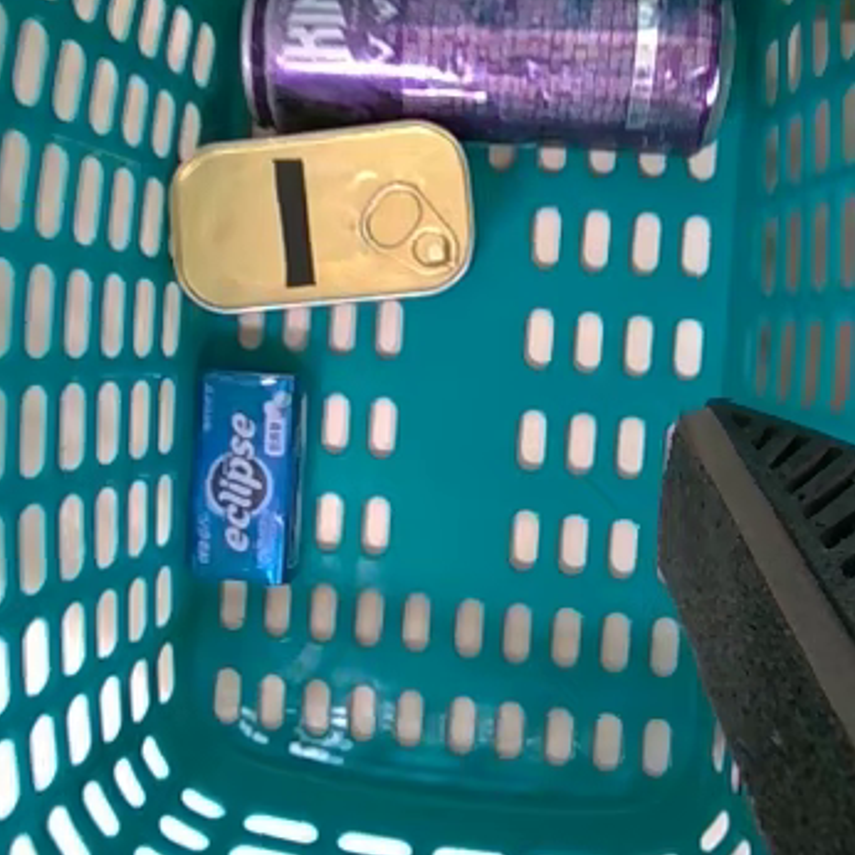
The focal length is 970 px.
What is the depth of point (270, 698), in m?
0.370
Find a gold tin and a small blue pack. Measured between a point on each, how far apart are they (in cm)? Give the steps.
Gold tin: at (322, 216), depth: about 31.8 cm
Small blue pack: at (245, 478), depth: about 34.8 cm
Gap across the image: about 9.5 cm
Depth gap = 34.8 - 31.8 = 3.0 cm
Straight-line distance = sqrt(gap across the image^2 + depth gap^2) = sqrt(9.5^2 + 3.0^2) = 10.0 cm
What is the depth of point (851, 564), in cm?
8.7
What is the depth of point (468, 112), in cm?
31.3
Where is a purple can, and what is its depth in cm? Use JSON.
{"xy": [490, 60], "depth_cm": 30.3}
